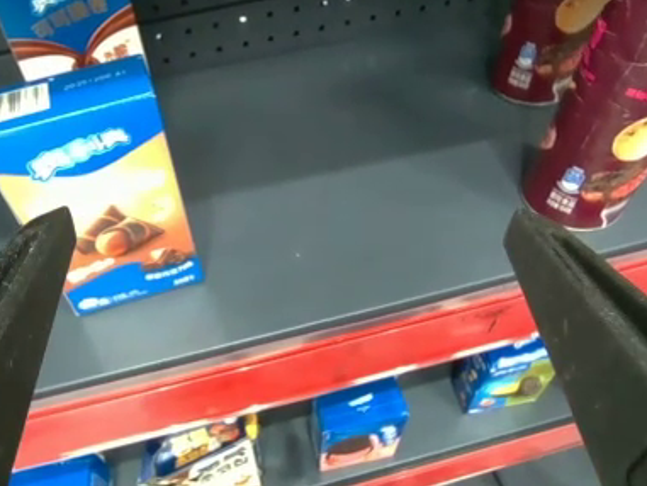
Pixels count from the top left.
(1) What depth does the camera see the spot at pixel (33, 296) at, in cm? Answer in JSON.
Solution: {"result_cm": 9.5}
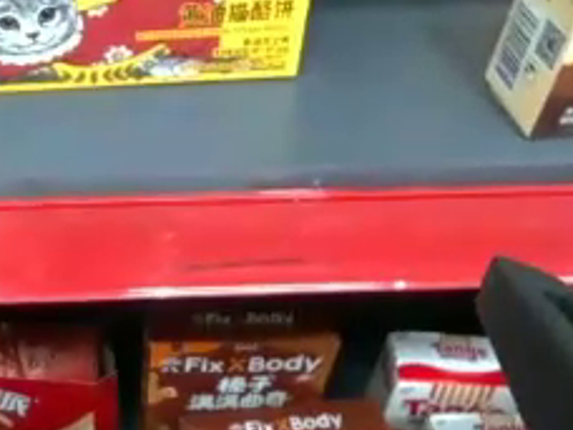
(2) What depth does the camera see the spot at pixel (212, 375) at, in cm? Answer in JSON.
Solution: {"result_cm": 63.9}
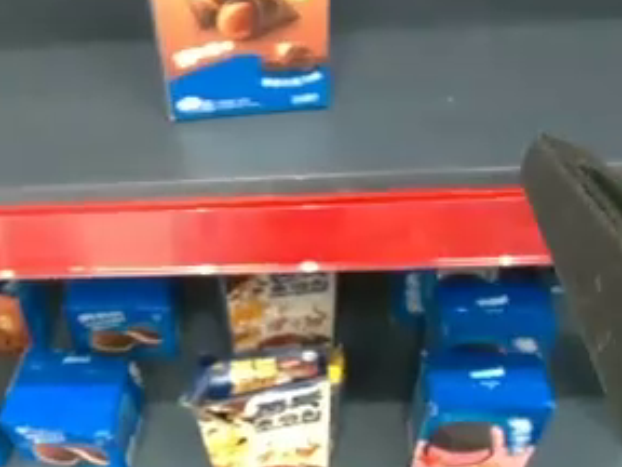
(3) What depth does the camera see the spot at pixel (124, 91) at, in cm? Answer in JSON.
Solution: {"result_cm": 40.3}
